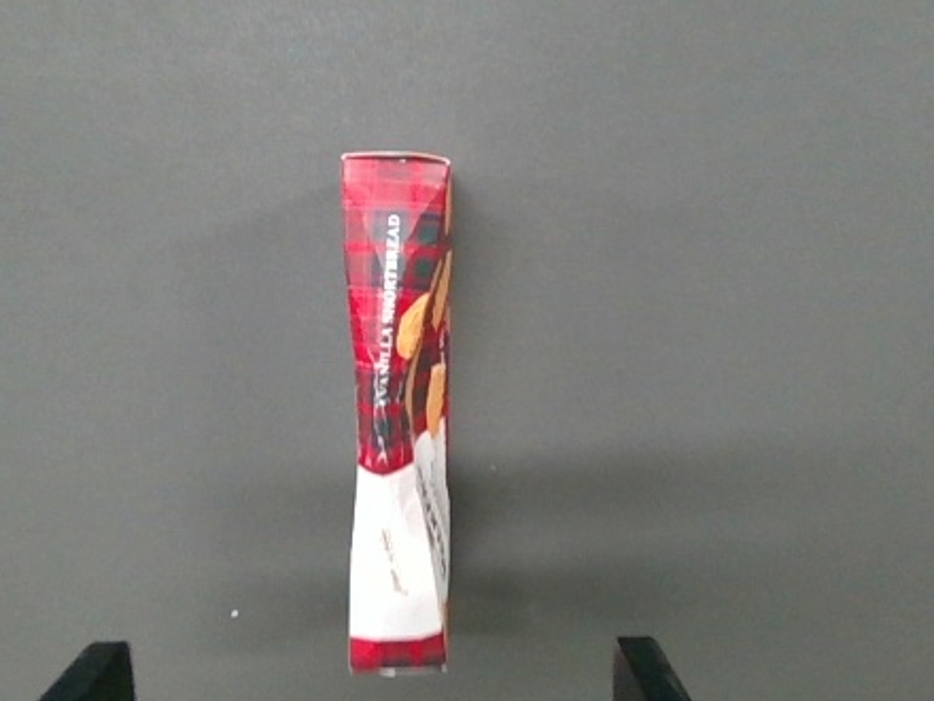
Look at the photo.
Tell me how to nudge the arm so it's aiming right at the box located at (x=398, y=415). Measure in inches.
right by 0.0in; up by 0.5in
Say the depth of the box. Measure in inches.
12.7in
